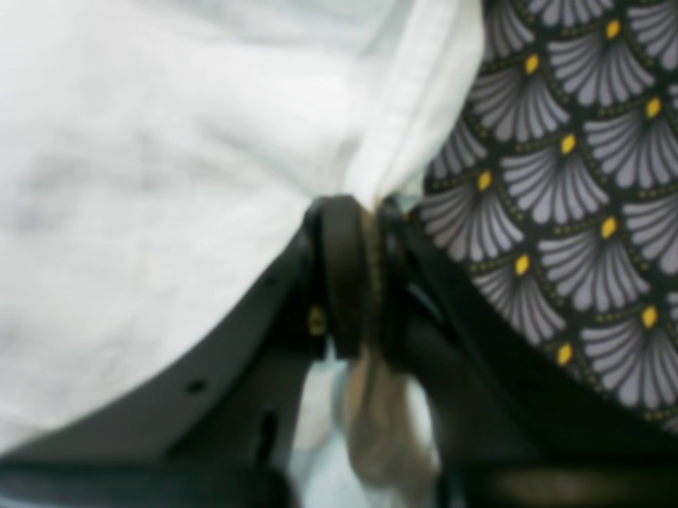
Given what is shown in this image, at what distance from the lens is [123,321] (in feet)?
0.410

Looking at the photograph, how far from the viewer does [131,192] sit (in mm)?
129

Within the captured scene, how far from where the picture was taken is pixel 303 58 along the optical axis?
120 mm

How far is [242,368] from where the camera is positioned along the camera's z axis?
0.204 ft

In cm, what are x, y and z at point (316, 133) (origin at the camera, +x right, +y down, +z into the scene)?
(-0.6, -3.5, 11.5)

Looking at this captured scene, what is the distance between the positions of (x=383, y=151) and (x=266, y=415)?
74mm

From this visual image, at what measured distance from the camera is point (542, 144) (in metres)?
0.112

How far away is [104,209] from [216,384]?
97 mm

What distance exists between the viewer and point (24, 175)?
0.441 feet

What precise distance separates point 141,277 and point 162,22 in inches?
3.36

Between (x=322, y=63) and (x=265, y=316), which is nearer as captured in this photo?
(x=265, y=316)

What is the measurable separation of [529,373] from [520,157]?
3.00 inches

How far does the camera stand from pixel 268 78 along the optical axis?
0.395ft

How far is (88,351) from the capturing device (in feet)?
0.413

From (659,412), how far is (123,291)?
161 mm

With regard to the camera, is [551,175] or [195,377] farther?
[551,175]

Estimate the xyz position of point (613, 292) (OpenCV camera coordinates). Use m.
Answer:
(0.079, 0.011, 0.105)

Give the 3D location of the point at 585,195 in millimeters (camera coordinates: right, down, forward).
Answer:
(73, -17, 109)

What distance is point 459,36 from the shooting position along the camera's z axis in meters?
0.110

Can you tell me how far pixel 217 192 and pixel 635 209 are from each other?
124 mm
